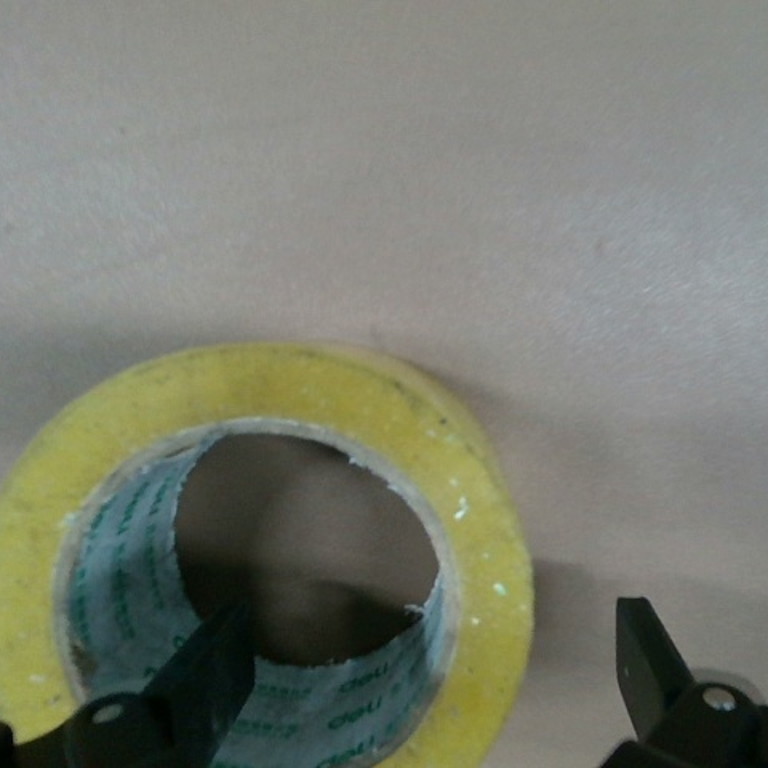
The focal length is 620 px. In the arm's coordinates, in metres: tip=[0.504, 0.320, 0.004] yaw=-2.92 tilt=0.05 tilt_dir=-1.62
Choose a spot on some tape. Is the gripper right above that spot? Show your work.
Tape: pixel (82, 608)
Where the gripper would land: (435, 611)
Offset right in the picture ~ -0.073 m
Offset up in the picture ~ 0.016 m
Picture right, in the arm's axes = (cos(yaw), sin(yaw)) = (cos(-2.92), sin(-2.92)) = (-0.976, -0.220)
Picture up, in the arm's axes = (-sin(yaw), cos(yaw)) = (0.220, -0.976)
Move = offset right * picture right + offset up * picture up = -0.073 * (-0.976, -0.220) + 0.016 * (0.220, -0.976) = (0.075, 0.000) m
New position = tip + move = (0.504, 0.320) + (0.075, 0.000) = (0.579, 0.320) m
Distance to move = sqrt(0.075**2 + 0.000**2) = 0.075 m
Lined up (within 0.02 m)? 0.075 >= 0.02, so no
